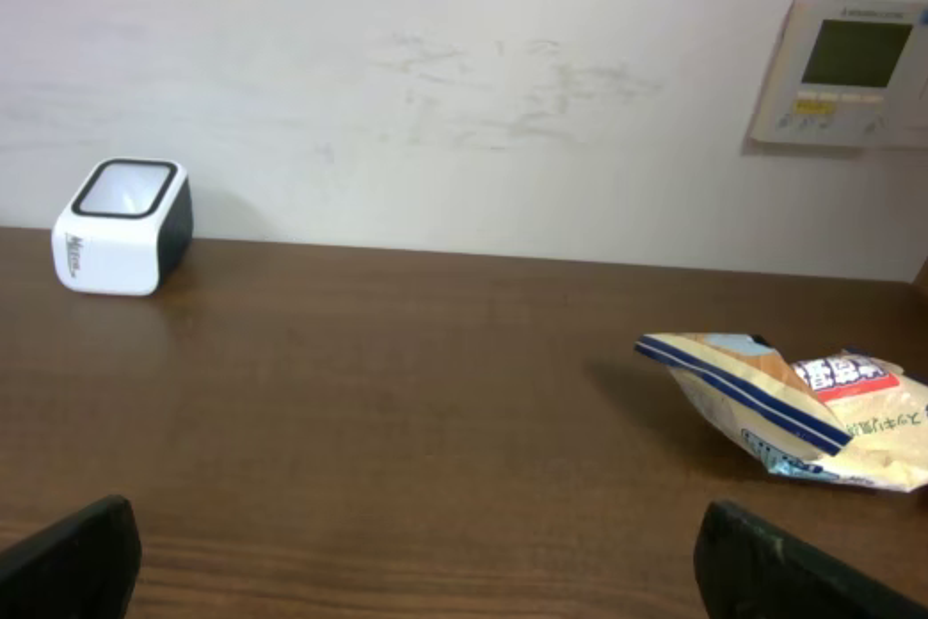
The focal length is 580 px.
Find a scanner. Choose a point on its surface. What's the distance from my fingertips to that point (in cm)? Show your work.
Where the fingertips would meet: pixel (413, 530), depth: about 9.5 cm
Scanner: pixel (123, 226), depth: about 48.2 cm
Forward = object depth - fingertip depth = 48.2 - 9.5 = 38.7 cm
Right of the fingertips: about -24.4 cm
Down from the fingertips: about -11.2 cm
Straight-line distance = sqrt(forward^2 + right^2 + down^2) = sqrt(38.7^2 + (-24.4)^2 + (-11.2)^2) = 47.1 cm
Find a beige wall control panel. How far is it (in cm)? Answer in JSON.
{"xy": [859, 72], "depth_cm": 52.6}
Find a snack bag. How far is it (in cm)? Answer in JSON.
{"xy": [820, 409], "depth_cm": 29.6}
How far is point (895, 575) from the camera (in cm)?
29.8
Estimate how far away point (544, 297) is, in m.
0.552
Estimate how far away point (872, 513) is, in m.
0.335
